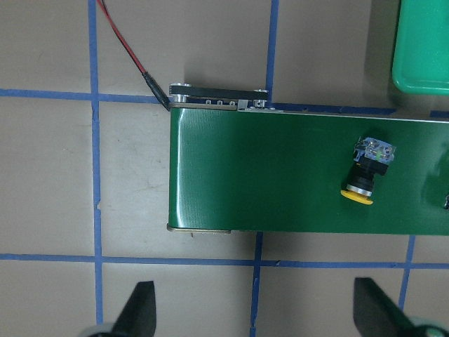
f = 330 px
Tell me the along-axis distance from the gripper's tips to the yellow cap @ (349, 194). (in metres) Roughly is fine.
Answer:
0.24 m
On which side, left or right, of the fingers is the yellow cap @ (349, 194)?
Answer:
right
